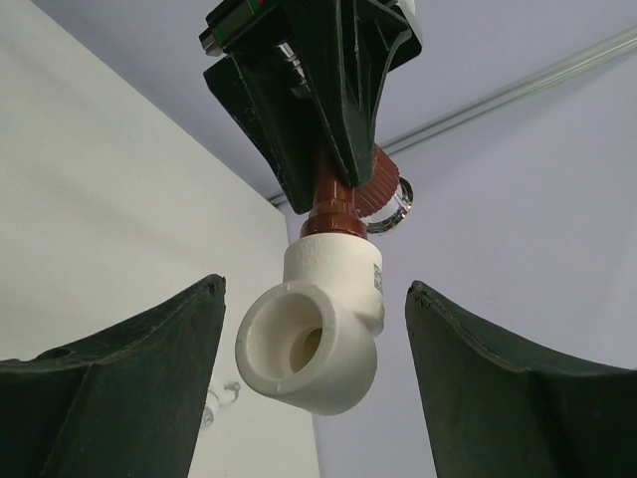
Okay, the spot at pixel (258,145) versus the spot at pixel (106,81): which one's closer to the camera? The spot at pixel (258,145).
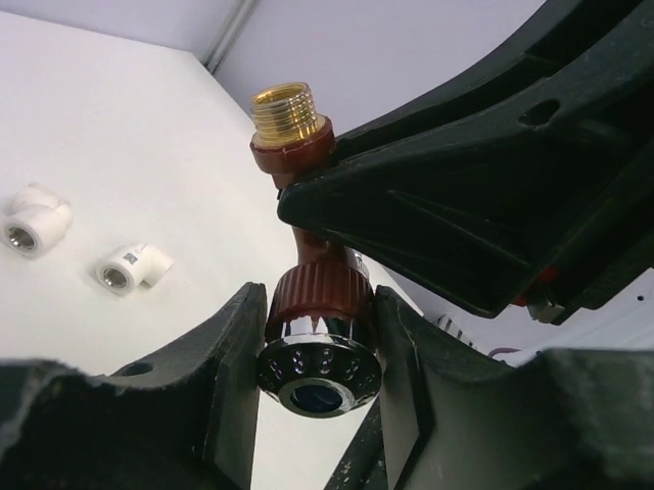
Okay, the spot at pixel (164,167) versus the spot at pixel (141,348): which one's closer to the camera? The spot at pixel (141,348).
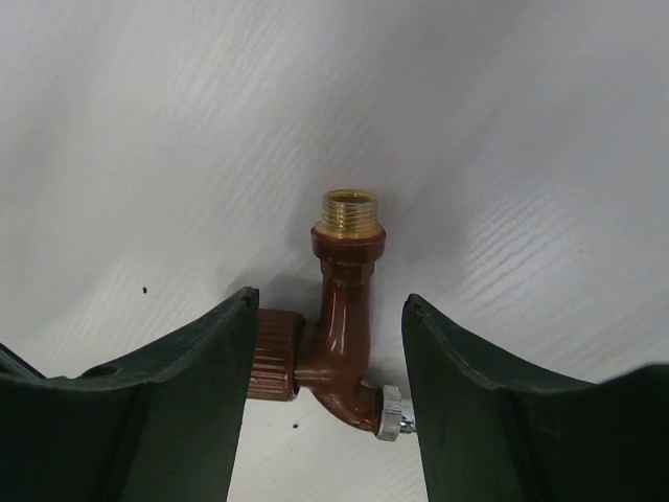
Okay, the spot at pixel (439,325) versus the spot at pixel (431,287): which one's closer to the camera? The spot at pixel (439,325).
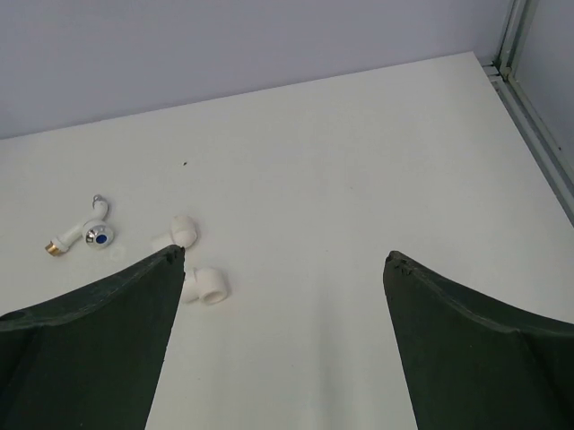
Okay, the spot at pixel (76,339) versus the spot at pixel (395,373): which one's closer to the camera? The spot at pixel (76,339).
